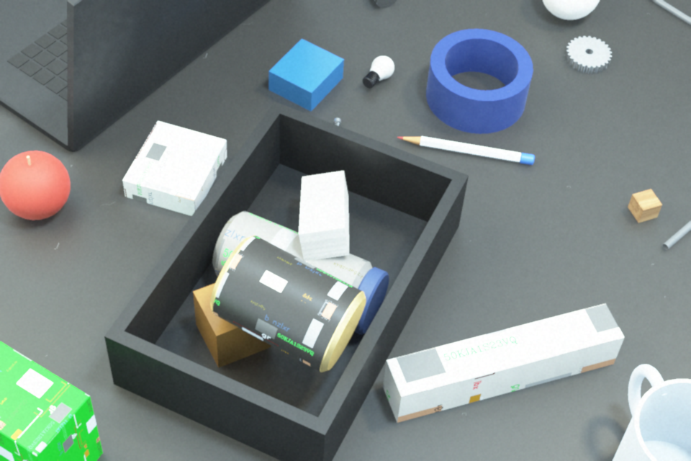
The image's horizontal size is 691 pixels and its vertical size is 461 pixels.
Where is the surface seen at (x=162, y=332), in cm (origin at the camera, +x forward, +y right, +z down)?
(108.9, -16.2, 9.0)

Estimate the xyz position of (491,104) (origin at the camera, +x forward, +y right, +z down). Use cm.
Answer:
(122.9, 14.6, -12.6)

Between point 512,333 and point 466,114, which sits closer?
point 512,333

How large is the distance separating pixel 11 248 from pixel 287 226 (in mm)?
258

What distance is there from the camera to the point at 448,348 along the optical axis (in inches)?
41.11

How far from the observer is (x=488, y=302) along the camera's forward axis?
113.1 cm

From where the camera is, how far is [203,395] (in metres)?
0.997

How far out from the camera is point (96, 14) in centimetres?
107.3

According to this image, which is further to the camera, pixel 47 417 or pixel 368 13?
pixel 368 13

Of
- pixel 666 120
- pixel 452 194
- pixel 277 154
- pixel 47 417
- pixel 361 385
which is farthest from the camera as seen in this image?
pixel 666 120

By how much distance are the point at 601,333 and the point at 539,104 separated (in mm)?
321

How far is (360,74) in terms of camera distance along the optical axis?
1.307 meters

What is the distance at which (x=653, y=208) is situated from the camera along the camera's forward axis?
3.893ft

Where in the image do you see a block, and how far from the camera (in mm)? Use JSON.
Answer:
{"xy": [306, 74], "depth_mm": 1264}

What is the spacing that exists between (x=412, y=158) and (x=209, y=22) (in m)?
0.288

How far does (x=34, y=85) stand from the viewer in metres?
1.259

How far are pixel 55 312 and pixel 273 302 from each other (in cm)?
23.9

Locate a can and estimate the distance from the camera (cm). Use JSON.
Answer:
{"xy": [287, 302], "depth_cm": 97.5}

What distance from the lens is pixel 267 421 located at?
98.1 centimetres
